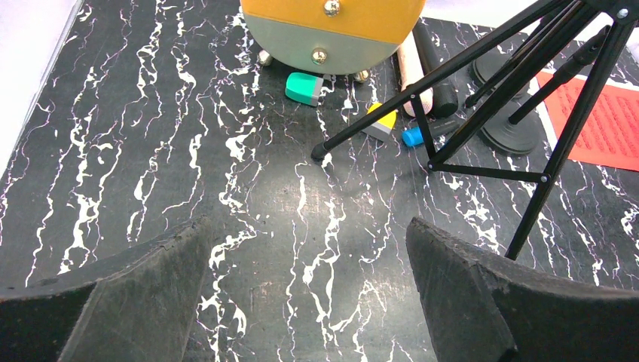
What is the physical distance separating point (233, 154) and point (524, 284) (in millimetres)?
399

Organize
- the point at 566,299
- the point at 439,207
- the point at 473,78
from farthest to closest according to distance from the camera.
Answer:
1. the point at 473,78
2. the point at 439,207
3. the point at 566,299

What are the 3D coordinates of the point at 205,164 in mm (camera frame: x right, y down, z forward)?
(-139, -25, 419)

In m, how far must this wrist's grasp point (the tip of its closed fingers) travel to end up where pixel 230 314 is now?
0.245

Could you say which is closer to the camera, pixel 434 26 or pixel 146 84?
pixel 146 84

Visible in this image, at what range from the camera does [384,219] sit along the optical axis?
0.429 metres

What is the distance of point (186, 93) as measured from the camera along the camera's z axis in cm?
46.5

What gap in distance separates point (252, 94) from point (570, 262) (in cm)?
51.2

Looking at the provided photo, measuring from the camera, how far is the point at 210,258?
1.206ft

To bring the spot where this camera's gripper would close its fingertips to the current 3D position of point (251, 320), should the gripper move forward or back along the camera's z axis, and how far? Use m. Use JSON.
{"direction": "forward", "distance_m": 0.197}

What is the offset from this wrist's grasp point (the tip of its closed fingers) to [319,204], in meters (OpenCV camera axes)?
(0.010, 0.008, 0.273)

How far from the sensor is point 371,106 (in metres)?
0.515

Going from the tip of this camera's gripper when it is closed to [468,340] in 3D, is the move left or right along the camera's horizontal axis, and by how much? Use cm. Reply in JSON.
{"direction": "right", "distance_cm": 4.6}

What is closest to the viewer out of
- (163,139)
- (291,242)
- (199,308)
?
(199,308)

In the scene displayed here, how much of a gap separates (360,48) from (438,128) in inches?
6.71

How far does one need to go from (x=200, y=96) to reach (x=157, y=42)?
0.126 meters

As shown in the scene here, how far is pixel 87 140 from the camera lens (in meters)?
0.405

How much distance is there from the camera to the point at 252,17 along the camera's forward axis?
16.71 inches

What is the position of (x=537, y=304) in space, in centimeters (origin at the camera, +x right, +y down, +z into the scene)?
(4.4, 2.4, 6.3)

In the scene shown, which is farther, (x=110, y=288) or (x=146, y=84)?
(x=146, y=84)

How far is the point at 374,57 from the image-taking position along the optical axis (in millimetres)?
472

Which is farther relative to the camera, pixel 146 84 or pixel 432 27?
pixel 432 27

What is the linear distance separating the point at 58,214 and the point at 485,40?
0.470 meters

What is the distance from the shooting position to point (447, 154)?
427mm

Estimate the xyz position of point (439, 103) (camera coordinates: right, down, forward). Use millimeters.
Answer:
(195, -124, 501)

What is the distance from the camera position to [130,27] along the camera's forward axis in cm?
50.3

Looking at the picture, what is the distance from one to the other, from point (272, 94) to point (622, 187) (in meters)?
0.591
